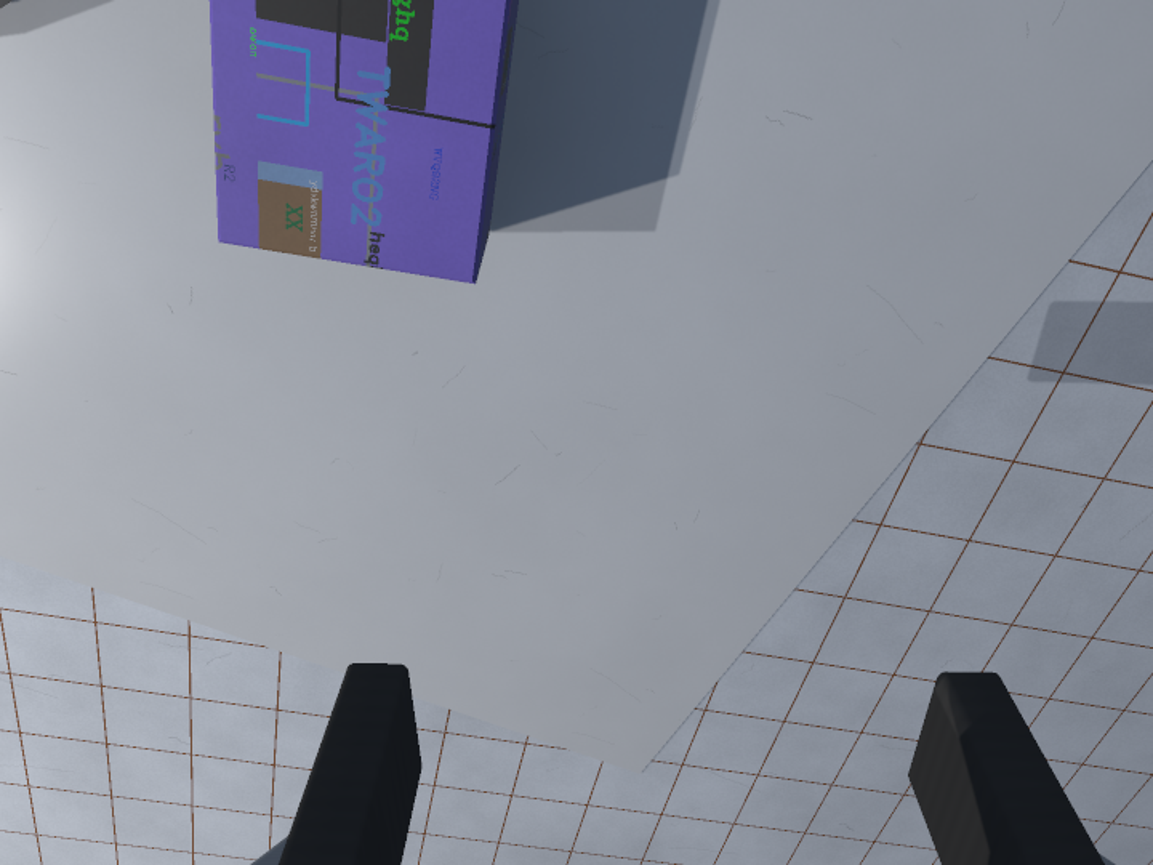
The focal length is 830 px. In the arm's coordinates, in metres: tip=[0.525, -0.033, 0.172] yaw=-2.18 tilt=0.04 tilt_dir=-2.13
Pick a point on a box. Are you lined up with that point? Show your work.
Box: at (361, 128)
Where the gripper would land: (614, 333)
Offset right in the image ≈ -0.051 m
Offset up in the image ≈ 0.058 m
Image right, in the arm's axes = (cos(yaw), sin(yaw)) = (cos(-2.18), sin(-2.18)) = (-0.572, -0.820)
Image up, in the arm's axes = (-sin(yaw), cos(yaw)) = (0.820, -0.572)
Move = offset right · image right + offset up · image up = -0.051 · (-0.572, -0.820) + 0.058 · (0.820, -0.572) = (0.077, 0.009) m
Goal = tip + move = (0.525, -0.033) + (0.077, 0.009) = (0.602, -0.024) m
Distance to move = √(0.077² + 0.009²) = 0.078 m
Lined up (within 0.02 m)? 0.078 ≥ 0.02, so no
